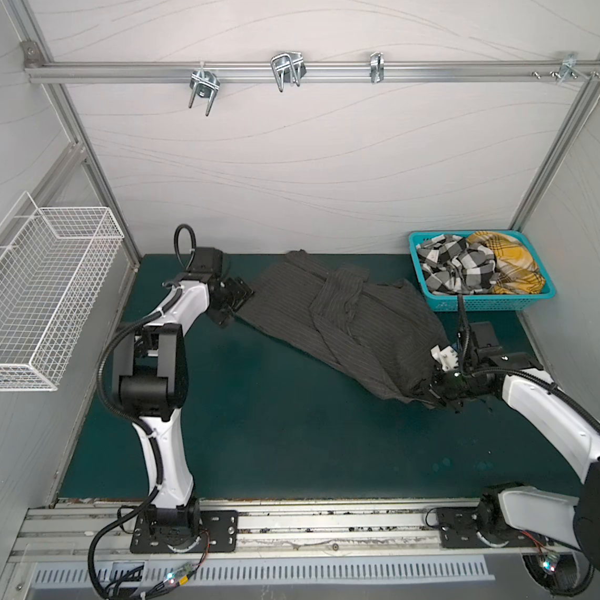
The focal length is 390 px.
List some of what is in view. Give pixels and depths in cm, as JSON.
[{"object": "black white checked shirt", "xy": [451, 264], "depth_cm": 111.9}]
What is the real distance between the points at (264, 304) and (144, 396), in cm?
59.1
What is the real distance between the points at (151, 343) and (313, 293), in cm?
61.7
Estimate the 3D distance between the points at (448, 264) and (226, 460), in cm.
80.1
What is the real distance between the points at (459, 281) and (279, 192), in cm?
57.0
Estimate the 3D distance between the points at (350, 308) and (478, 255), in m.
0.381
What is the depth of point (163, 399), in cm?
54.8
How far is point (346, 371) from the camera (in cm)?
96.4
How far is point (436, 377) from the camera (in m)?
0.762
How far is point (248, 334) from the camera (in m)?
1.071
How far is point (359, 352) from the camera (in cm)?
100.0
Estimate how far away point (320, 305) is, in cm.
110.3
